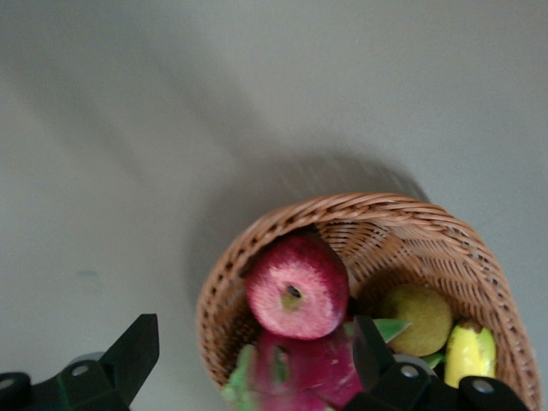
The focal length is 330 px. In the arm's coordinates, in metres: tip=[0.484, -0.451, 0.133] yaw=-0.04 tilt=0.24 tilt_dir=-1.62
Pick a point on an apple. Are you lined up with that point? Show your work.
Apple: pixel (296, 288)
Spot straight below the gripper: (261, 272)
Gap right in the picture: about 0.023 m
Gap up in the picture: about -0.010 m
Picture right, in the arm's axes = (cos(yaw), sin(yaw)) = (cos(-0.04), sin(-0.04)) = (0.999, -0.040)
Picture up, in the arm's axes = (-sin(yaw), cos(yaw)) = (0.040, 0.999)
Move = gap right * picture right + gap up * picture up = 0.023 * (0.999, -0.040) + (-0.010) * (0.040, 0.999) = (0.023, -0.011) m
Goal = tip + move = (0.484, -0.451) + (0.023, -0.011) = (0.507, -0.462) m
Length of the move = sqrt(0.023^2 + (-0.011)^2) = 0.025 m
Lined up (within 0.02 m)? 0.025 >= 0.02, so no
